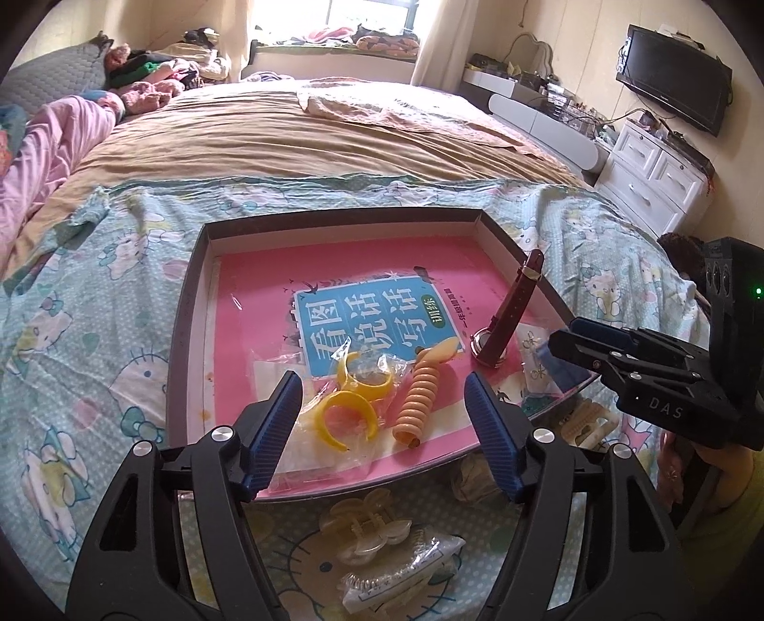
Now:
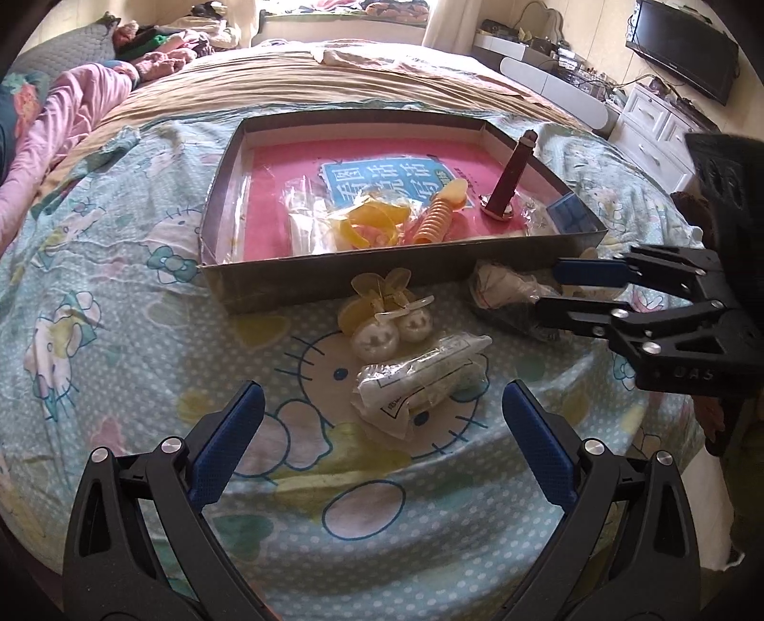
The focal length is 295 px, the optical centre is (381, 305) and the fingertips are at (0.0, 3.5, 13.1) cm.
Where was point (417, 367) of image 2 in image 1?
[393, 582]
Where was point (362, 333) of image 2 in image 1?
[344, 550]
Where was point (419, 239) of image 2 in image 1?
[401, 433]
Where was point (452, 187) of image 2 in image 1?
[442, 344]
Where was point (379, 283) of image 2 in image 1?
[358, 508]
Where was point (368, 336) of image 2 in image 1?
[349, 552]
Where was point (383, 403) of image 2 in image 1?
[363, 608]
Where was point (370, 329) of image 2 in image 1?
[351, 548]
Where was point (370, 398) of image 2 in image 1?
[352, 607]
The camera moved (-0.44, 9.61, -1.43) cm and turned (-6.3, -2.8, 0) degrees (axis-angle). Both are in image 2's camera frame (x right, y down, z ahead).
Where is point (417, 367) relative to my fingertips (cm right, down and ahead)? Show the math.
In image 1: (393, 582)
Lens distortion: too large to triangulate
Estimated depth ≈ 12.1 cm
Right of the camera = (x - centre x) × depth / focal length = (417 - 381) × 12.1 / 295 = 1.5 cm
Down from the camera = (y - centre y) × depth / focal length = (367 - 305) × 12.1 / 295 = 2.5 cm
Offset = (right, down, depth) - fingertips = (1.5, 2.5, 12.1) - (0.0, 3.5, 13.1) = (1.5, -1.0, -1.0) cm
Between the fingers? maybe
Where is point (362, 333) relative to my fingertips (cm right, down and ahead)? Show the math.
In image 1: (344, 550)
Lens distortion: too large to triangulate
Estimated depth ≈ 13.4 cm
Right of the camera = (x - centre x) × depth / focal length = (362 - 381) × 13.4 / 295 = -0.9 cm
Down from the camera = (y - centre y) × depth / focal length = (333 - 305) × 13.4 / 295 = 1.3 cm
Offset = (right, down, depth) - fingertips = (-0.9, 1.3, 13.4) - (0.0, 3.5, 13.1) = (-0.9, -2.2, 0.3) cm
Between the fingers? no
